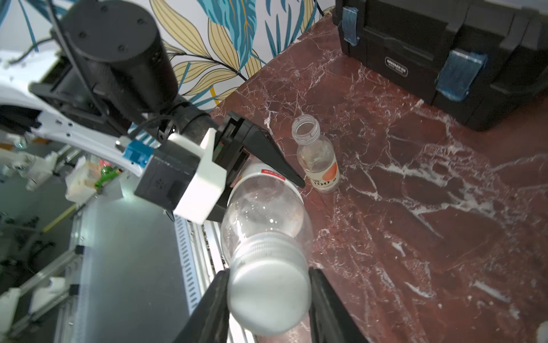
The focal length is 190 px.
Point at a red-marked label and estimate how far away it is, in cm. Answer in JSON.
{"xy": [265, 170], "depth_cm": 17.0}
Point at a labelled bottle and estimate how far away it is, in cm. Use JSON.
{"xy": [316, 157], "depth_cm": 31.2}
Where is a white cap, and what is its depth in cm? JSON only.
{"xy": [269, 282], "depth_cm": 8.2}
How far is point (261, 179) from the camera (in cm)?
15.6
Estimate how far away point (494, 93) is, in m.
0.28
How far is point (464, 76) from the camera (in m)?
0.30
